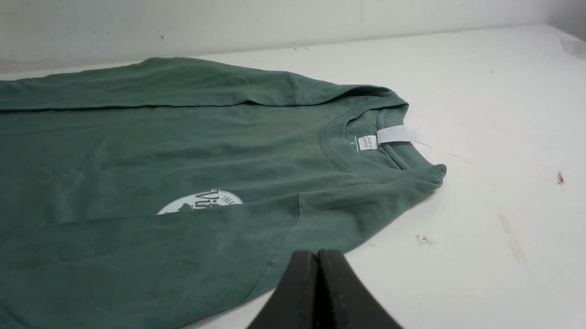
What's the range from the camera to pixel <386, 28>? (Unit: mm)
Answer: Its depth is about 735 millimetres.
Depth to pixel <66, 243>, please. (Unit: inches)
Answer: About 12.3 inches.
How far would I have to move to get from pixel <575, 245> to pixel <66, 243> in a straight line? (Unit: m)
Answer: Roughly 0.368 metres in a straight line.
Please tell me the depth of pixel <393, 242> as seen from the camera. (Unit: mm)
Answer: About 317 millimetres from the camera.
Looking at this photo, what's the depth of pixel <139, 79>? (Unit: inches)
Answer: Pixel <139, 79> sits about 22.2 inches away.
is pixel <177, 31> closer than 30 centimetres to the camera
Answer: Nope.
